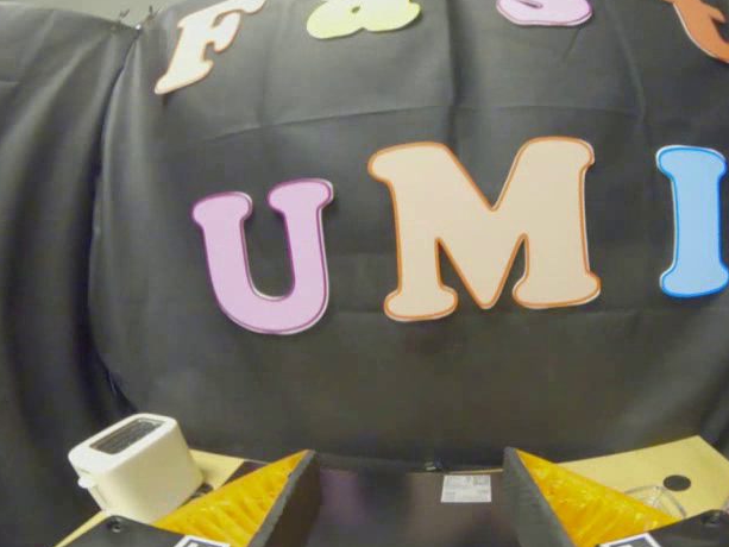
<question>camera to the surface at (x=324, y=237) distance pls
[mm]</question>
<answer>Approximately 635 millimeters.</answer>
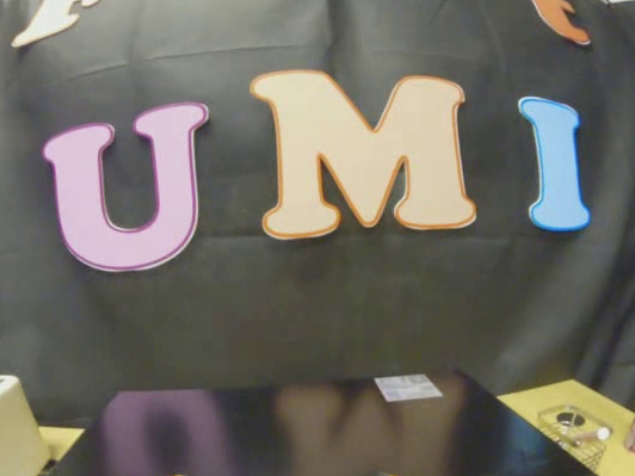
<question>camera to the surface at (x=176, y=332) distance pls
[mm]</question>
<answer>Approximately 566 millimeters.</answer>
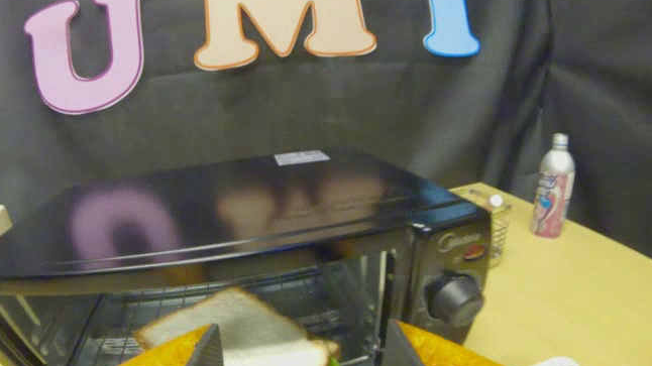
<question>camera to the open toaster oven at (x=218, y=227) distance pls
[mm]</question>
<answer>Approximately 166 millimeters.</answer>
